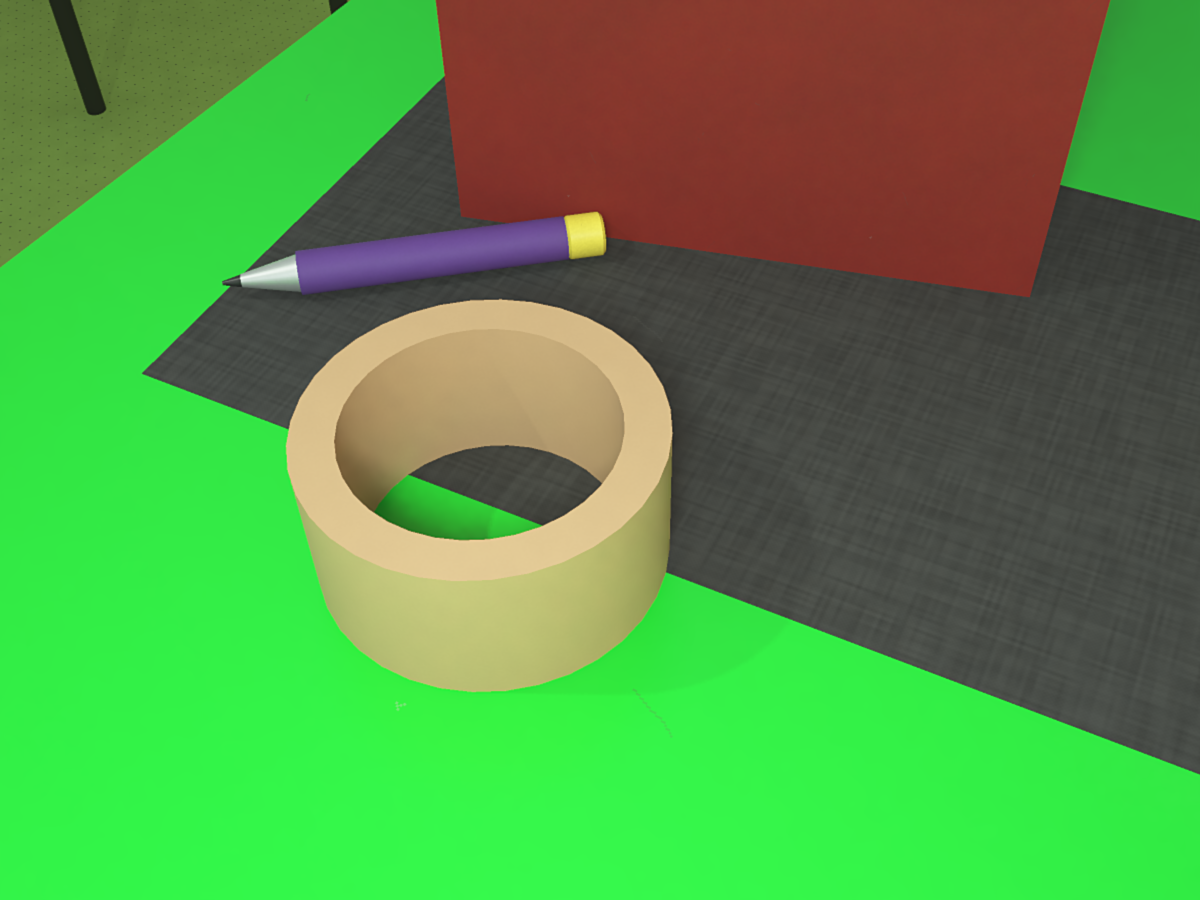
Distance, the surface at (884, 469) to the marker at (431, 255) (centimeters)?
roughly 16.7 cm

is the surface at (1011, 64) further away than 76 cm from cam
No

How far off is the surface at (741, 748) from the surface at (583, 408) (centimeters)?
Somewhere around 10.7 cm.

Can you see whether the surface at (741, 748) or the surface at (311, 283) is farther from the camera?
the surface at (311, 283)

Work out how far the surface at (311, 283) is from the surface at (1087, 270). I need it in centimeters.
Looks like 26.3 cm.

closest to cam between the surface at (502, 230) and the surface at (583, 408)?
The surface at (583, 408) is nearer the lens.

From the camera's point of view, is the marker at (431, 255) more than 60 cm away?
No

